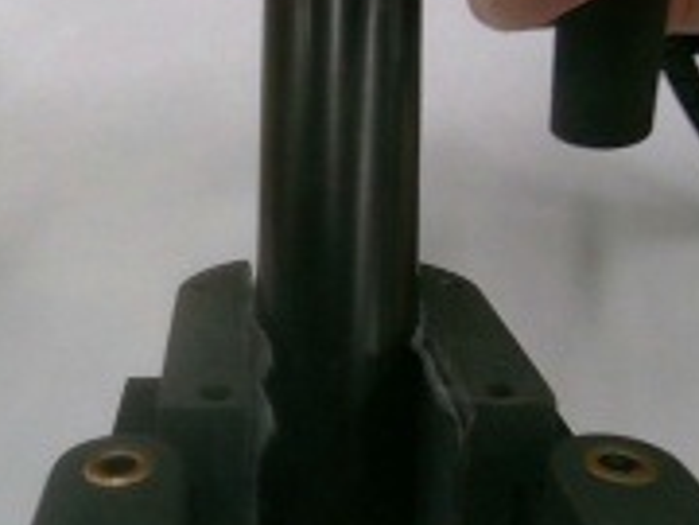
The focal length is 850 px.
depth at the black handle at column 339, row 258 (m):
0.08
depth at the point at column 347, row 394 (m):
0.08
depth at the point at column 359, row 270 (m):
0.08
